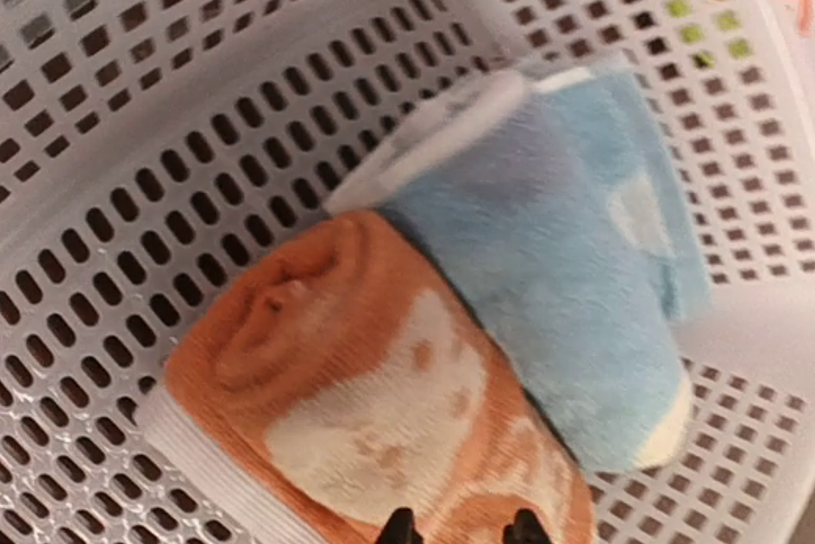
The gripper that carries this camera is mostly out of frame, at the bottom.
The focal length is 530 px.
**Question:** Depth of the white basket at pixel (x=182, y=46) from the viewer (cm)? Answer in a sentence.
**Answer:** The camera depth at the white basket is 12 cm.

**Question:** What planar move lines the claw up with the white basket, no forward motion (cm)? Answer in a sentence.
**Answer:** You point straight at the white basket after moving 7 cm left and 9 cm up.

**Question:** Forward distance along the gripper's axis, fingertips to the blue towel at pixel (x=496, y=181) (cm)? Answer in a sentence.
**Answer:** The fingertips would draw even with the blue towel at pixel (x=496, y=181) after a forward move of 6 cm.

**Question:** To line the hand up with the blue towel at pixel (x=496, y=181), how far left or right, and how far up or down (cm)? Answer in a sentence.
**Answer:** To face the blue towel at pixel (x=496, y=181) head-on, the hand should translate 1 cm right and 5 cm up.

